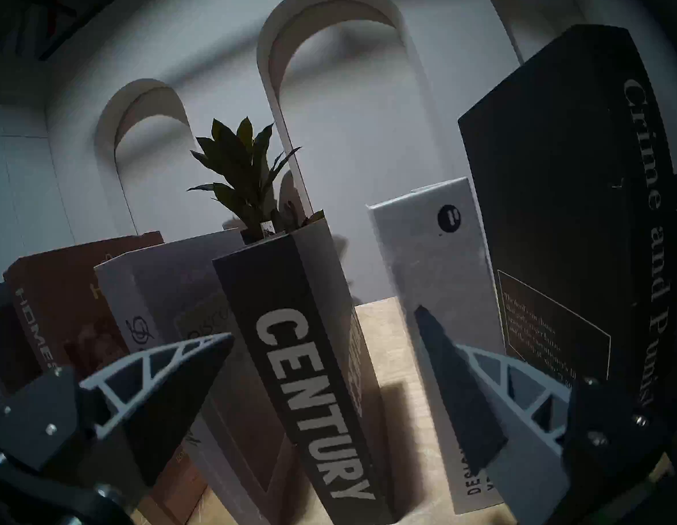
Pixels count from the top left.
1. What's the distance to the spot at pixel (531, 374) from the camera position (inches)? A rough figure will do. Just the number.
3
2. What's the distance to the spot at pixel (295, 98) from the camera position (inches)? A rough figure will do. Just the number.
61
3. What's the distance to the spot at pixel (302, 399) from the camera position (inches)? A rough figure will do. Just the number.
6
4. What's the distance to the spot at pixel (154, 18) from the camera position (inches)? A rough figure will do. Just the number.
53
